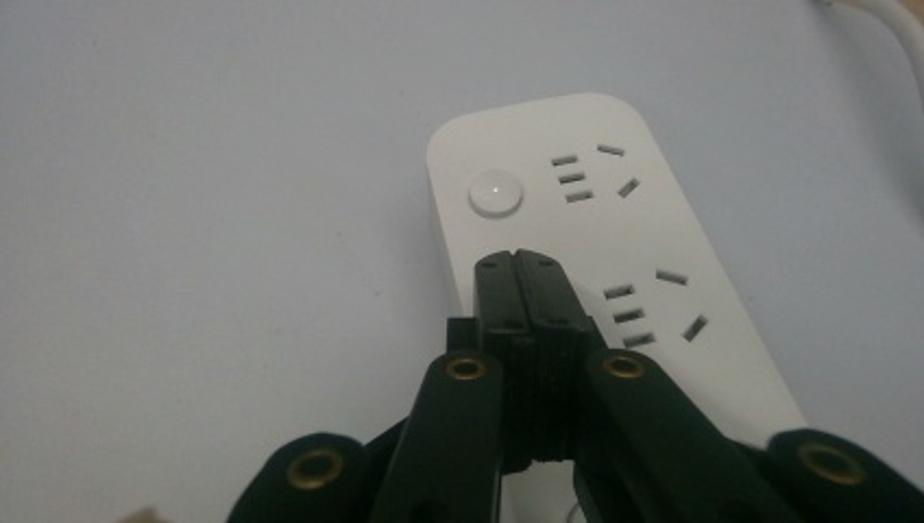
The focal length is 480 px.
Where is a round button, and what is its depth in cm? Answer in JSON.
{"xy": [495, 190], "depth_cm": 13.8}
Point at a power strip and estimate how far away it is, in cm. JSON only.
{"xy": [552, 184], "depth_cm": 14.2}
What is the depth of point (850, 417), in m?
0.137
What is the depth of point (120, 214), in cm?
17.1
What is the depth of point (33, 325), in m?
0.151
